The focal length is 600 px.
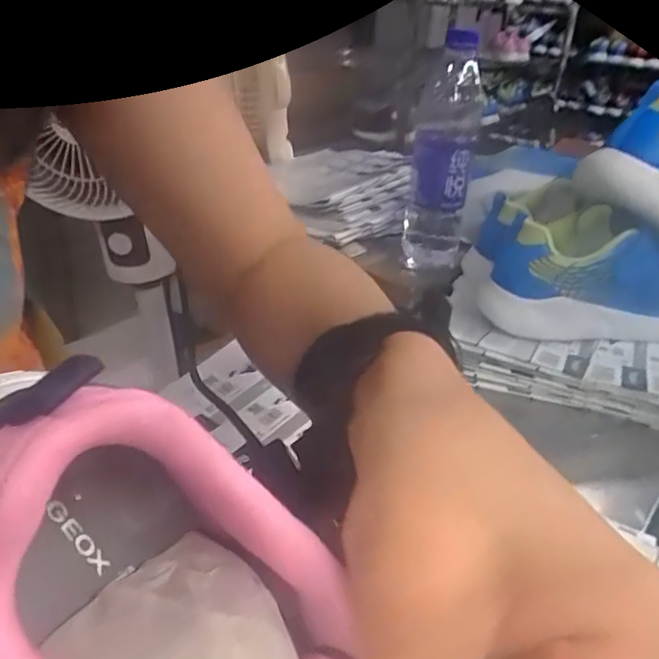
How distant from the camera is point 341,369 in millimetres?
208

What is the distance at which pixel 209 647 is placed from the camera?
4.90 inches

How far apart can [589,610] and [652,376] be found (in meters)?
0.42

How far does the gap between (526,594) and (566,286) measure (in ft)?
1.44

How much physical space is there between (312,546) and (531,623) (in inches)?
1.90

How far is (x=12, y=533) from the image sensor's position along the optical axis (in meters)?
0.10

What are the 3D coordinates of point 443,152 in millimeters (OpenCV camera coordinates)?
(119, -185, 623)

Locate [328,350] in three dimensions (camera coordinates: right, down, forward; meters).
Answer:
(0.000, 0.008, 0.219)

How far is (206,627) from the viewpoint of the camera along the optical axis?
0.423 ft

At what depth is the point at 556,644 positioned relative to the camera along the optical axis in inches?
4.38

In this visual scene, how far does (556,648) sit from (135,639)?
3.51 inches

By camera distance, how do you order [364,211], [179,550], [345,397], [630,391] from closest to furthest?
[179,550], [345,397], [630,391], [364,211]

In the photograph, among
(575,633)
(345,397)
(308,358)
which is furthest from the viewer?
(308,358)

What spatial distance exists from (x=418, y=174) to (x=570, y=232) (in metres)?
0.16

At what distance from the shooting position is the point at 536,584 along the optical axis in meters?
0.12

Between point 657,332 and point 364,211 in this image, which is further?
point 364,211

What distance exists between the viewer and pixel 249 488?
0.14 m

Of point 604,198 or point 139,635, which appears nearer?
point 139,635

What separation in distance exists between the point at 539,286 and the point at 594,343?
0.08m

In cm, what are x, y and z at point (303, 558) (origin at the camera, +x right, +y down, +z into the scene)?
(-0.6, 5.2, 13.6)

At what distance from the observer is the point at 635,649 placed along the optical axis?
10.4 centimetres

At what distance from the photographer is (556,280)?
512mm

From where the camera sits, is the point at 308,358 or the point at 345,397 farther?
the point at 308,358
